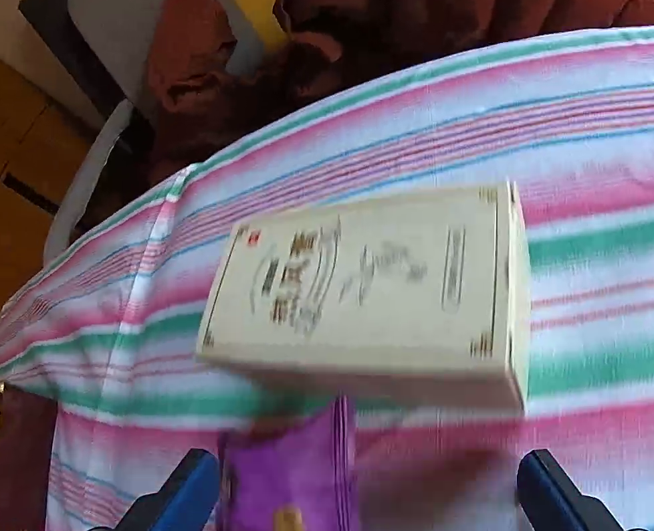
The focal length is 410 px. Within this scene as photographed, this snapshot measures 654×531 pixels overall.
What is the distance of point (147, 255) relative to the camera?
28.8cm

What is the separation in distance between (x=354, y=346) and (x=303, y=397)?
0.065 meters

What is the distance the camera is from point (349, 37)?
14.38 inches

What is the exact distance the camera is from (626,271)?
108 mm

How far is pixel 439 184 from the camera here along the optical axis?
0.167m

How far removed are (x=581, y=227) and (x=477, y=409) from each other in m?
0.074

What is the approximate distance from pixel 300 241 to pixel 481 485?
0.090 meters

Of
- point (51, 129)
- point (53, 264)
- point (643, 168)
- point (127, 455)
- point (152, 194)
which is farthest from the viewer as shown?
point (51, 129)

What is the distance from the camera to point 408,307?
9.1cm

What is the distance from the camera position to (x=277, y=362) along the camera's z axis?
104 mm

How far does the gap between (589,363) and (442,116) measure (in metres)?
0.135

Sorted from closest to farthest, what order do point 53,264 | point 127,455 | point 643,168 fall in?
1. point 643,168
2. point 127,455
3. point 53,264

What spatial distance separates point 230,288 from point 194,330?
9.2 cm

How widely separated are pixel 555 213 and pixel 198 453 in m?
0.141

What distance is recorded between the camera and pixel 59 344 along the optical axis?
12.34 inches

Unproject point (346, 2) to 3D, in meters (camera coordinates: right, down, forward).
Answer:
(0.011, -0.251, 0.330)

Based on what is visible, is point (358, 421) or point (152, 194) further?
point (152, 194)

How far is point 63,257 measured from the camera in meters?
0.448

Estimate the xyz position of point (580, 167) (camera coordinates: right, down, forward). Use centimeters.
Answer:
(9.6, -4.3, 13.6)

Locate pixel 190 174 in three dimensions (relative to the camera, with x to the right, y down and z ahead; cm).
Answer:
(-11.0, -7.6, 31.5)

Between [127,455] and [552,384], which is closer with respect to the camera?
[552,384]

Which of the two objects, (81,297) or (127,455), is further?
(81,297)

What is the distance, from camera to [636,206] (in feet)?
0.379
